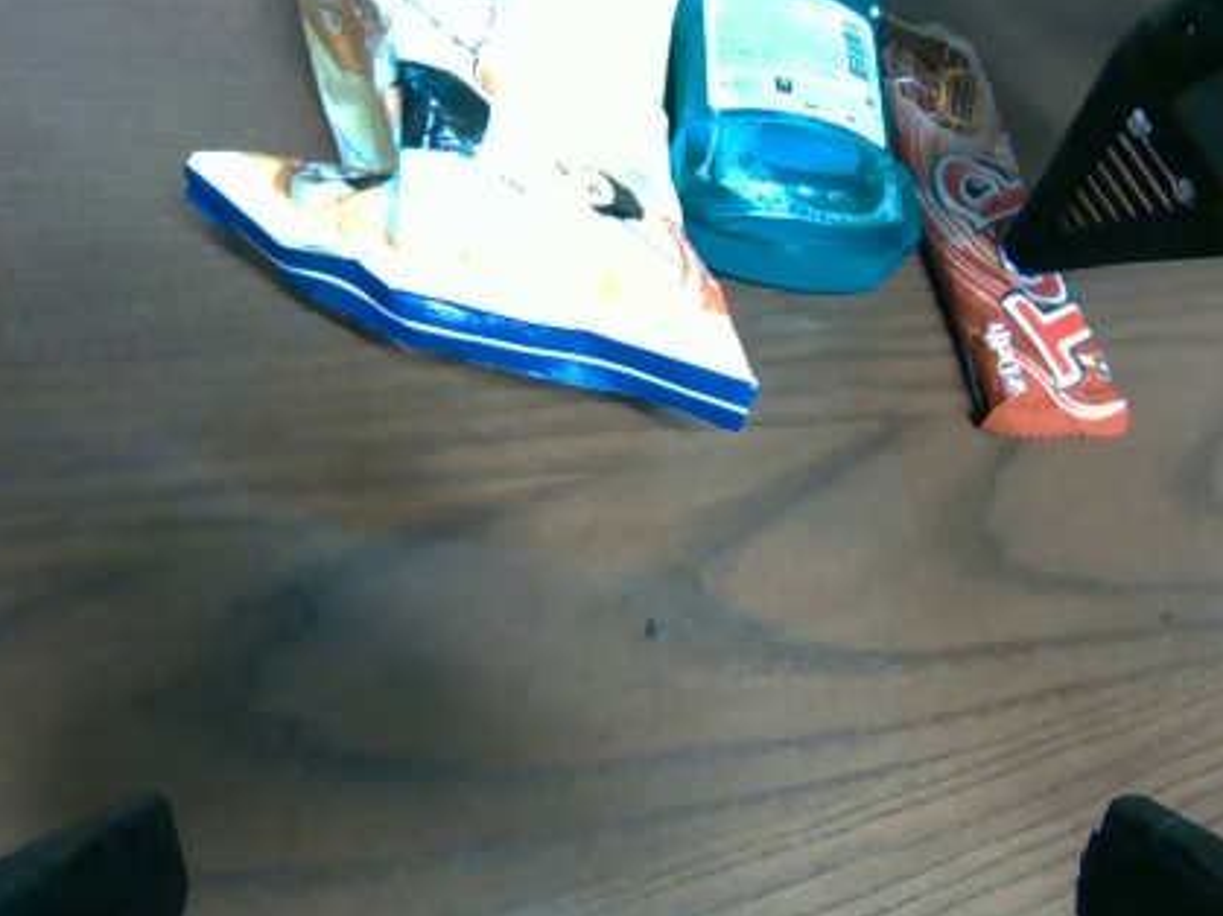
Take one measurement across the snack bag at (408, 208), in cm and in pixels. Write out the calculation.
Physical span ~ 11.7 cm
Edge pixels: (199, 208), (678, 208)
Span in pixels = 678 - 199 = 479 px
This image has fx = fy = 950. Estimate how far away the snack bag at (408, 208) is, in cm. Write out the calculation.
Depth = focal length * physical span / span in pixels = 950 * 11.7 / 479 = 23.2 cm
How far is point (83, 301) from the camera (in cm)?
22.6
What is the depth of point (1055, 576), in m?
0.283
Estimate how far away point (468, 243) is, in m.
0.213
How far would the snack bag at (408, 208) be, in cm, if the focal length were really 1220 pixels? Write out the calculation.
Depth = focal length * physical span / span in pixels = 1220 * 11.7 / 479 = 29.8 cm
